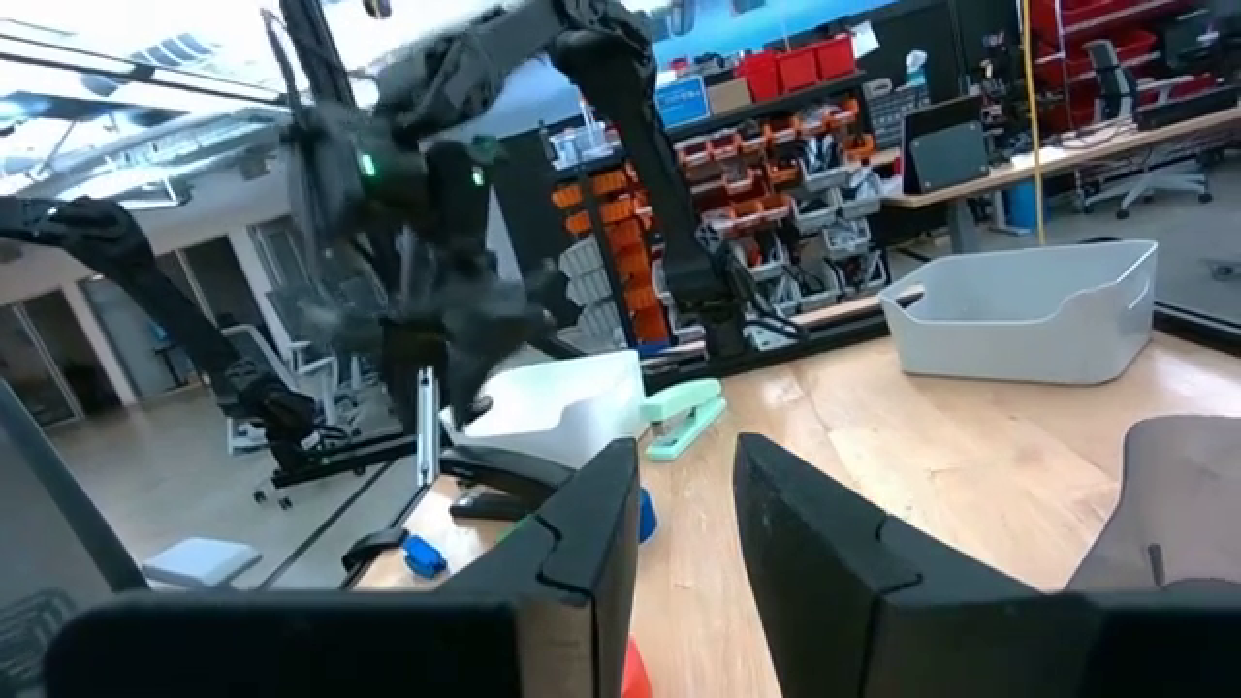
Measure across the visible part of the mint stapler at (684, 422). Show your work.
Actual size ≈ 5.6 cm
Edges: (674, 387), (690, 443)
Size in the image = √((690 - 674)² + (443 - 387)²) = 58 px
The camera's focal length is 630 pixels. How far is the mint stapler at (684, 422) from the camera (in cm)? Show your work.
Distance = focal length · actual size / size in the image = 630 · 5.6 / 58 = 60.8 cm
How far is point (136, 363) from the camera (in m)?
4.634
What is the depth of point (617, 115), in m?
0.635
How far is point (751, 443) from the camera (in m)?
0.101
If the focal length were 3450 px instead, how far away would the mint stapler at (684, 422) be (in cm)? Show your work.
Distance = focal length · actual size / size in the image = 3450 · 5.6 / 58 = 333.1 cm
